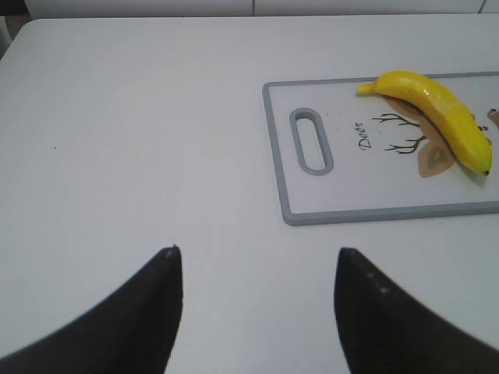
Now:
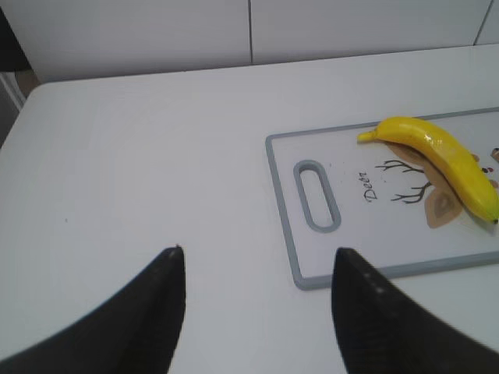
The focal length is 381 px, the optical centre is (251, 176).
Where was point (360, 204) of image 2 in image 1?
[354, 151]
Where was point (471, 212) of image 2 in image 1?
[462, 164]
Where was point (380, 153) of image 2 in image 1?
[377, 107]
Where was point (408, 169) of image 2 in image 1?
[404, 122]
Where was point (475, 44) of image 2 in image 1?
[479, 12]
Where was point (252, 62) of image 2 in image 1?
[253, 13]
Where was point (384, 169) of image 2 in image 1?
[380, 121]
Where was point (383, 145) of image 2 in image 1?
[382, 99]
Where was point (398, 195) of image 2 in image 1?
[392, 146]
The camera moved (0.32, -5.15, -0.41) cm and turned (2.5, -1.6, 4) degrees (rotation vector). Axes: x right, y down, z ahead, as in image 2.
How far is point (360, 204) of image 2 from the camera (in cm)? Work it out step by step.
Match in image 1: (354, 151)
Lens distortion: small
Without the rotation = (354, 151) rotated by (-2.5, 1.6, -4) degrees = (364, 160)
Disparity in y = 160 - 204 = -44 px
Pixels from centre = 160 - 176 = -16 px
Depth = (focal length * move down - pixels from centre * move ahead) / disparity = (381 * (-5.15) - (-16) * (-0.41)) / (-44) = (-1962.15 - 6.56) / (-44) = -1968.71 / (-44) = 44.7 cm
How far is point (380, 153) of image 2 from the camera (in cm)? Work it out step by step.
Match in image 1: (377, 107)
Lens distortion: small
Without the rotation = (377, 107) rotated by (-2.5, 1.6, -4) degrees = (383, 114)
Disparity in y = 114 - 153 = -39 px
Pixels from centre = 114 - 176 = -62 px
Depth = (focal length * move down - pixels from centre * move ahead) / disparity = (381 * (-5.15) - (-62) * (-0.41)) / (-39) = (-1962.15 - 25.42) / (-39) = -1987.57 / (-39) = 51.0 cm
